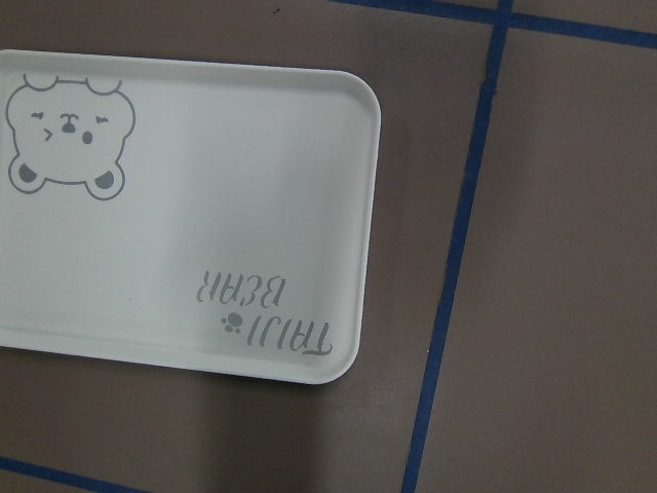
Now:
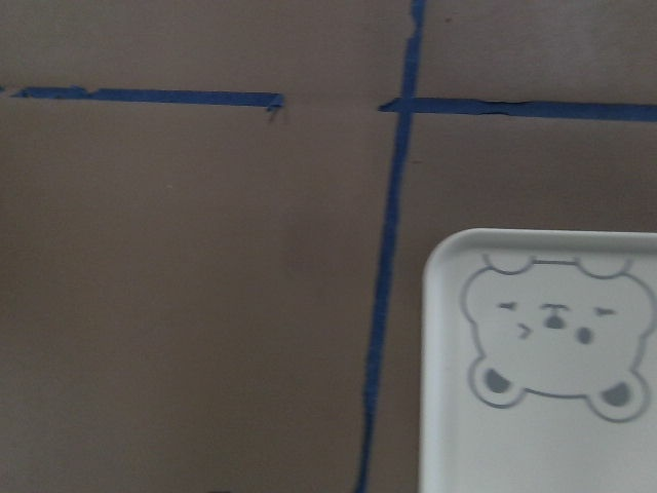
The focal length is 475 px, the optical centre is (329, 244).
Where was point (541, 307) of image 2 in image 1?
[60, 116]
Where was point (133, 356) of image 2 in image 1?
out of view
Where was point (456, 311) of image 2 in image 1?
[1, 119]
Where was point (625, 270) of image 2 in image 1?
[117, 88]
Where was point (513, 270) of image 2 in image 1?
[43, 87]
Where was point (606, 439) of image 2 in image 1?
[96, 213]
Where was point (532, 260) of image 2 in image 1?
[56, 79]
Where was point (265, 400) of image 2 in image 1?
out of view
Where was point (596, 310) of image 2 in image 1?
[96, 118]
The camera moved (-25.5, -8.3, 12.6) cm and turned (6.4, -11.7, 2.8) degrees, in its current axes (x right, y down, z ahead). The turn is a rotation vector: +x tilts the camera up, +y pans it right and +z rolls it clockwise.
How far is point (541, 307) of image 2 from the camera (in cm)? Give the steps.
Match in image 1: (60, 116)
Lens distortion: small
With the camera's turn undone = (60, 116) rotated by (-6.4, 11.7, -2.8) degrees = (176, 190)
Shift in x = 176 - 541 = -365 px
Pixels from centre = 176 - 329 = -153 px
Depth = (focal length · move right - pixels from centre · move ahead) / shift = (475 · (-25.5) - (-153) · 12.6) / (-365) = (-12112.5 - (-1927.8)) / (-365) = -10184.7 / (-365) = 27.9 cm
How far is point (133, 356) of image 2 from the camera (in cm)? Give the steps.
Match in image 1: out of view, so can't triangulate
Depth by eye ≈ 36.3 cm
